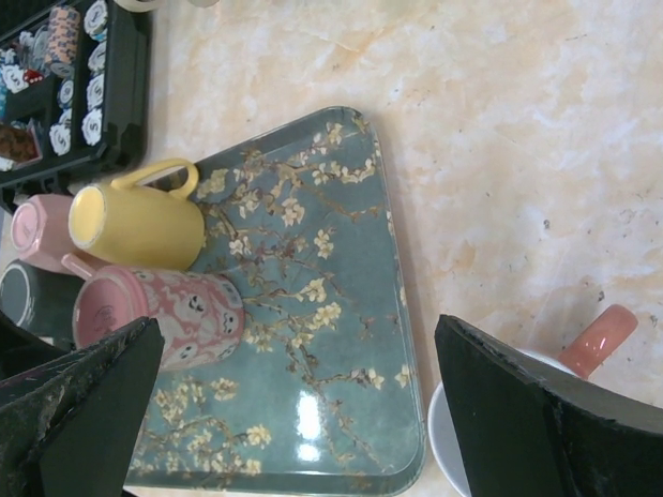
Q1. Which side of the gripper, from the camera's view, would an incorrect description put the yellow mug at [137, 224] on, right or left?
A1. right

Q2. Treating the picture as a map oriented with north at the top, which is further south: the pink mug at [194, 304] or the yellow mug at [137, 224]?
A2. the pink mug

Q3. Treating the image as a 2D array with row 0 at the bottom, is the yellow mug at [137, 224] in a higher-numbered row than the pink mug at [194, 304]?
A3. yes

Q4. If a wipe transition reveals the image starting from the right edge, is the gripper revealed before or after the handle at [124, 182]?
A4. before

